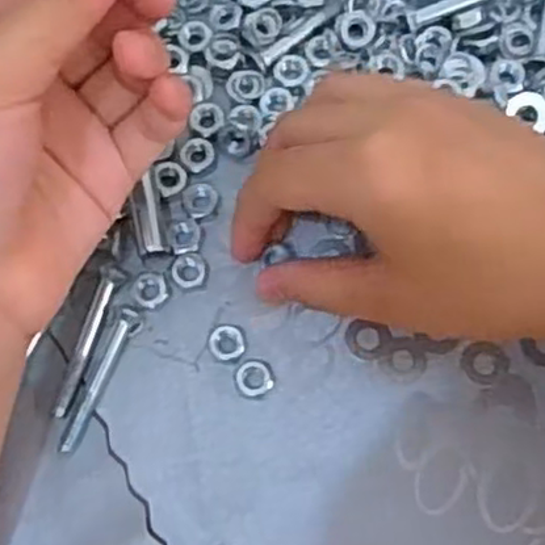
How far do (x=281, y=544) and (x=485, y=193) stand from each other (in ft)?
0.441

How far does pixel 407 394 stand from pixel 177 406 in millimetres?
82

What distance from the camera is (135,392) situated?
300 mm

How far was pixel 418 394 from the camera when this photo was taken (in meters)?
0.300

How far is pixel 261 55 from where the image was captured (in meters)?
0.334

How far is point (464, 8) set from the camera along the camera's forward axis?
1.095 ft

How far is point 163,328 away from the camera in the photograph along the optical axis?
0.307m

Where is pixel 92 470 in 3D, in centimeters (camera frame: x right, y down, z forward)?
(-6.3, 7.0, 29.1)

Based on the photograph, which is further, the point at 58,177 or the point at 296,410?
the point at 296,410

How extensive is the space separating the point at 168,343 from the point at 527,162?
13.6 centimetres

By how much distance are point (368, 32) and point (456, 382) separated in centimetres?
13.4

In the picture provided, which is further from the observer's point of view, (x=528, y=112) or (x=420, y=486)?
(x=528, y=112)

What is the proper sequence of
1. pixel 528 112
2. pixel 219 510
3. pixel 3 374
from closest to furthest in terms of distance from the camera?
pixel 3 374, pixel 219 510, pixel 528 112

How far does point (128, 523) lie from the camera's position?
28.5cm

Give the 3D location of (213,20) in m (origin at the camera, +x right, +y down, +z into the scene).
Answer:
(-0.023, -0.096, 0.340)

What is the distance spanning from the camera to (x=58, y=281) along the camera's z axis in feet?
0.846

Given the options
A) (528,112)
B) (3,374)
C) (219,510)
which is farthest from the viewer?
(528,112)

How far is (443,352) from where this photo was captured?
0.305 metres

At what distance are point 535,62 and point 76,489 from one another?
0.226 meters

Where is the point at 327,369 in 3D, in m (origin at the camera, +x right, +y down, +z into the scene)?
(0.020, 0.035, 0.302)

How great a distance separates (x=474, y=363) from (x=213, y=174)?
0.390ft

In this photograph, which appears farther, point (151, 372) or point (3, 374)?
point (151, 372)

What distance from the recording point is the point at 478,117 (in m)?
0.257
